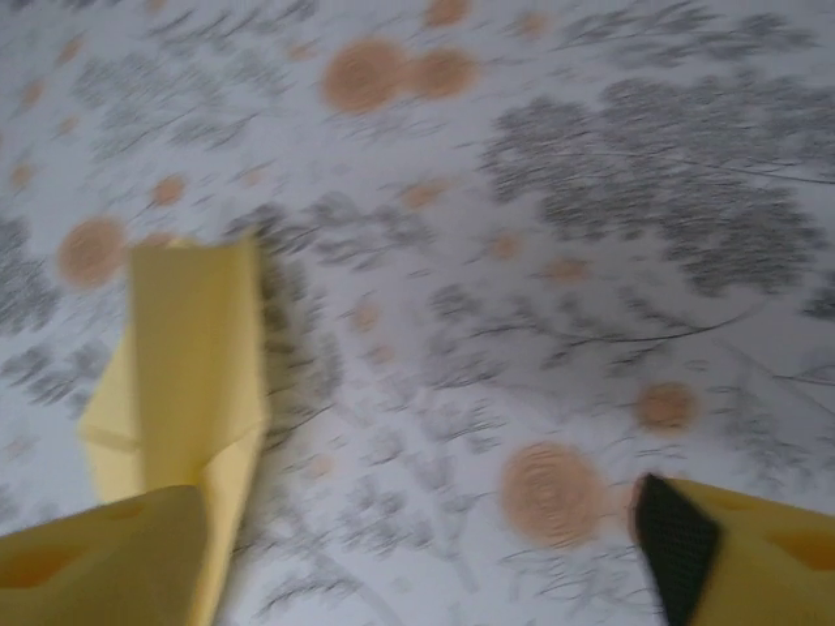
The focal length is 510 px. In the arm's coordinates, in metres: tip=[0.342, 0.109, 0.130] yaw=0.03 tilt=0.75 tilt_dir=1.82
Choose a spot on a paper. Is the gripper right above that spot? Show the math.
Paper: at (178, 414)
Spot straight below the gripper: (483, 483)
Offset right in the picture ≈ -0.120 m
Offset up in the picture ≈ 0.029 m
Picture right, in the arm's axes = (cos(yaw), sin(yaw)) = (cos(0.03), sin(0.03)) = (1.000, 0.030)
Picture up, in the arm's axes = (-sin(yaw), cos(yaw)) = (-0.030, 1.000)
Move = offset right * picture right + offset up * picture up = -0.120 * (1.000, 0.030) + 0.029 * (-0.030, 1.000) = (-0.121, 0.025) m
Goal = tip + move = (0.342, 0.109) + (-0.121, 0.025) = (0.221, 0.134) m
Distance to move = sqrt((-0.121)^2 + 0.025^2) = 0.124 m
Lined up (within 0.02 m)? 0.124 >= 0.02, so no
